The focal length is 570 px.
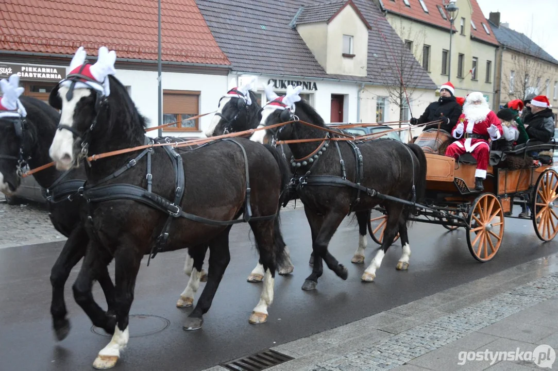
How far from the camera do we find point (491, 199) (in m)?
8.09

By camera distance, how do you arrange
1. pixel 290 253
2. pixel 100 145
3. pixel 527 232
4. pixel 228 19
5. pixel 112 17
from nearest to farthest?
pixel 100 145 → pixel 290 253 → pixel 527 232 → pixel 112 17 → pixel 228 19

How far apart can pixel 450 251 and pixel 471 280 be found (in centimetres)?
174

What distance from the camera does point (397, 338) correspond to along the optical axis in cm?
481

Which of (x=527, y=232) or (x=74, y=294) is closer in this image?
(x=74, y=294)

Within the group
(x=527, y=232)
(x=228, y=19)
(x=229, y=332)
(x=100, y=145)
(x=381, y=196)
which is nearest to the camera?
(x=100, y=145)

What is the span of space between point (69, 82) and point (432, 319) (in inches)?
148

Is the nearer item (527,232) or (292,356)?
(292,356)

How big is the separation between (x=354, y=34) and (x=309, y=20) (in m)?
2.05

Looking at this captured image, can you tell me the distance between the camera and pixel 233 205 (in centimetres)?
495

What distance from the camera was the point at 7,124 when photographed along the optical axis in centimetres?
454

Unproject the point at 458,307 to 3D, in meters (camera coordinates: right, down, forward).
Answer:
(1.80, 1.22, 5.70)

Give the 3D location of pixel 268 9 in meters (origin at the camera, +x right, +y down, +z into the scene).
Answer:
(-0.40, -6.88, 22.33)

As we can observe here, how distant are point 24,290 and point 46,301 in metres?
0.59

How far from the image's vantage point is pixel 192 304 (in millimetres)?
5824

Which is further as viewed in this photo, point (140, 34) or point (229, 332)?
point (140, 34)

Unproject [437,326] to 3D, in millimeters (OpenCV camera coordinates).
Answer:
(1418, 1263, 5117)

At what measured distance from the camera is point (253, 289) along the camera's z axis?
21.2 ft

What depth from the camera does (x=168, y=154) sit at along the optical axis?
4527 mm

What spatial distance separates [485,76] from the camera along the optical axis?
37.3m

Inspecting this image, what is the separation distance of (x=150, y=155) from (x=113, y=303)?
140 centimetres

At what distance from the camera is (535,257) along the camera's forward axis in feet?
26.6

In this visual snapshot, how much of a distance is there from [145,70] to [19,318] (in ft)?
40.4
